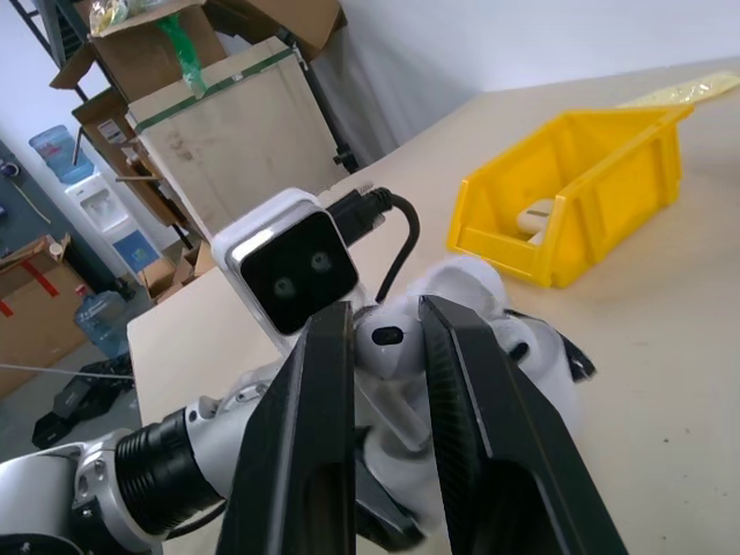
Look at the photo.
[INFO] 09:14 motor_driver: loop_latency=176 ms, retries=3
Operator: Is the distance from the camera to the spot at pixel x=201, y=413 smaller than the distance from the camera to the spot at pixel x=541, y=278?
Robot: yes
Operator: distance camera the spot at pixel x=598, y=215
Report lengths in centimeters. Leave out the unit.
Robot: 34.1
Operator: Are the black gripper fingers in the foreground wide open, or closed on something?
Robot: Closed on a small white object
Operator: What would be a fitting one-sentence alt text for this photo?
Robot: A black robot gripper holds a small white object above a pale table with a yellow bin, while another robot arm stands nearby.
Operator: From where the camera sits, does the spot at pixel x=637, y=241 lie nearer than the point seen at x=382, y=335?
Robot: no
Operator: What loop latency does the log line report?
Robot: 176 ms
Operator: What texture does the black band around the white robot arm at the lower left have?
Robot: Ridged, with parallel grooves
